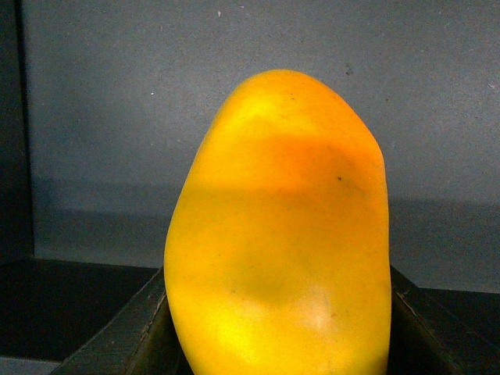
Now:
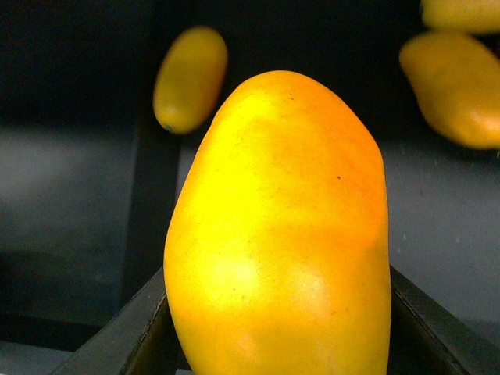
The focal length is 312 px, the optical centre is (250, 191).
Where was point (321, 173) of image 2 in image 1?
moved
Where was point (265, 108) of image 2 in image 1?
moved
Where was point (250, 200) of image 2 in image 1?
moved
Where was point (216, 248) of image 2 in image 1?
moved
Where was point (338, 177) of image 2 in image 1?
moved
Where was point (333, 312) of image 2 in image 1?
moved
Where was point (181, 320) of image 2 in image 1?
on the gripper
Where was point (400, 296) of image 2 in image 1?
on the gripper
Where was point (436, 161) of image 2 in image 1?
out of view
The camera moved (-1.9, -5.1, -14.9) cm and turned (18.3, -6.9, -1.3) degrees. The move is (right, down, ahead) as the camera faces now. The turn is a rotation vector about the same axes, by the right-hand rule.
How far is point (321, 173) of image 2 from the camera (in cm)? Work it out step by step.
Match in image 1: it moved, so can't triangulate
Depth ≈ 6.7 cm
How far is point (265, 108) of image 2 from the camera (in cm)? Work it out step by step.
Match in image 1: it moved, so can't triangulate
Depth ≈ 7.8 cm
